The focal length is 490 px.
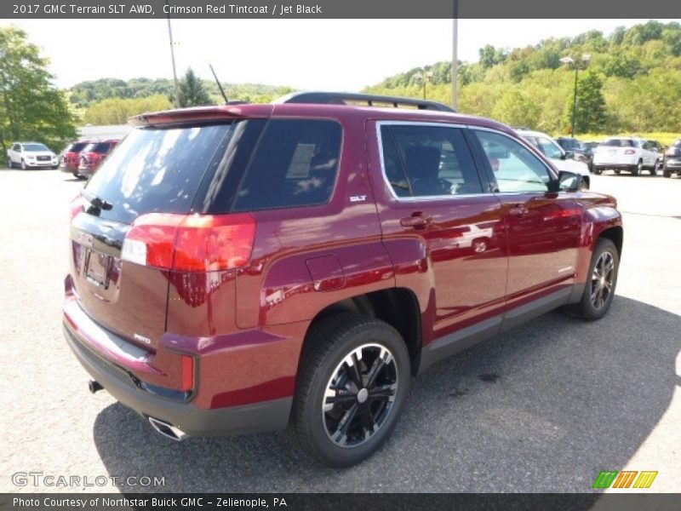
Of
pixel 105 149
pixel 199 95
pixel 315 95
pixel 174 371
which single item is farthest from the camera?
pixel 199 95

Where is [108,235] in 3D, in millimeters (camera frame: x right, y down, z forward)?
(-1122, -97, 2375)

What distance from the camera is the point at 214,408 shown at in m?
2.11

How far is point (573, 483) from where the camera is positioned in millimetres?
2492

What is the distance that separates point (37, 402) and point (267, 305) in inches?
84.0

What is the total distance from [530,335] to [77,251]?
3678 millimetres

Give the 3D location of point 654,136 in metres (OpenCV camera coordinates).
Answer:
(35.83, -13.56, 56.06)

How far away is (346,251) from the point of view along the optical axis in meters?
2.42

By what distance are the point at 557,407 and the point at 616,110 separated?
254 ft

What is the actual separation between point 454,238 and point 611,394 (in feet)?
5.24

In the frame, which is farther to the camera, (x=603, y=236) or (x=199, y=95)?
(x=199, y=95)

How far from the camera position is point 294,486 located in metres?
2.48

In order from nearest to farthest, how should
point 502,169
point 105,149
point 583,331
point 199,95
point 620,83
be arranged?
point 502,169
point 583,331
point 105,149
point 199,95
point 620,83

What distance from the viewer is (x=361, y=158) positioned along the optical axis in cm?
262

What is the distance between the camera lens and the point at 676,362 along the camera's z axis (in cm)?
384

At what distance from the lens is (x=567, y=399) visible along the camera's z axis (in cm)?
329

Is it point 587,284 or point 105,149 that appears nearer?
point 587,284

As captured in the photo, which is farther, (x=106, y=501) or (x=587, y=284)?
(x=587, y=284)

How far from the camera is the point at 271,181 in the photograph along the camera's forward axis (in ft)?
7.38

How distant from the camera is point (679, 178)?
71.2 ft

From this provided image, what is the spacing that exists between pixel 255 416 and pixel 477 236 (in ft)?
5.90

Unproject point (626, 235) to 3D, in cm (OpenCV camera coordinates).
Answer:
(502, -35, 860)

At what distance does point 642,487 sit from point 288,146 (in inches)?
96.8
